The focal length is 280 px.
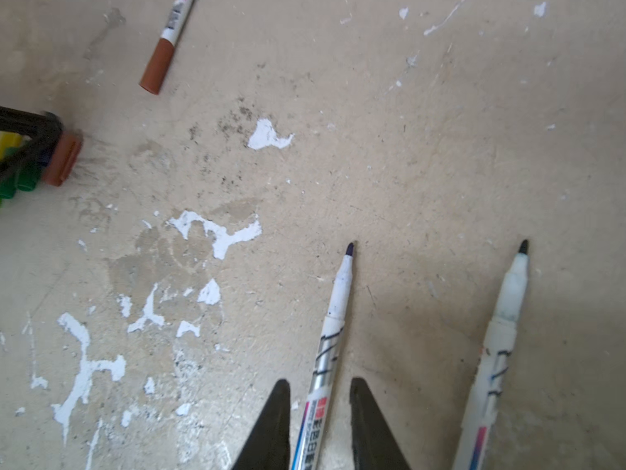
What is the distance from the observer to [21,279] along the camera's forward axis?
21.9cm

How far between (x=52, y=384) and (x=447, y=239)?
0.839 feet

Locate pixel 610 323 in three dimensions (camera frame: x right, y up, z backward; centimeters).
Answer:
(11.7, -3.2, -10.8)

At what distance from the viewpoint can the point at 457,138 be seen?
144 mm

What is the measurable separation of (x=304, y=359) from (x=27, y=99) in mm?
361

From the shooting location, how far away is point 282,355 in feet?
0.473

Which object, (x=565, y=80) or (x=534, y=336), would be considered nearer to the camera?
(x=534, y=336)

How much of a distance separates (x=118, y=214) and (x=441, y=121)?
220 mm

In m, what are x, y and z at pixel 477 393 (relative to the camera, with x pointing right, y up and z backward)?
(0.065, -0.059, -0.110)

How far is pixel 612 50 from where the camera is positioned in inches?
5.20

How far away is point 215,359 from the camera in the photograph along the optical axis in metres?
0.155

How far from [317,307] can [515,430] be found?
9.3 cm

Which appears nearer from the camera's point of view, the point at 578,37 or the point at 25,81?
the point at 578,37

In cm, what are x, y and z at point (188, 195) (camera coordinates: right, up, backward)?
(-8.3, 2.5, -18.9)

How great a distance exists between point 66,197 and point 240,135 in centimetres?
15.7

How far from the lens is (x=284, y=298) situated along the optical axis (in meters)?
0.151

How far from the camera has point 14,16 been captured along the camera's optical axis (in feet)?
1.096

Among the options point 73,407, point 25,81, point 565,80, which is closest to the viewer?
point 565,80

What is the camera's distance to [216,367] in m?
0.154

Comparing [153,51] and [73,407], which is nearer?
[73,407]

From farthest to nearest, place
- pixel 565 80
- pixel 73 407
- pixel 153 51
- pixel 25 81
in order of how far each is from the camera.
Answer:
pixel 25 81 → pixel 153 51 → pixel 73 407 → pixel 565 80

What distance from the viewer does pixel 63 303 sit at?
0.656 feet

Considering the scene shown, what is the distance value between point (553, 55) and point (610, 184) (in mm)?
68
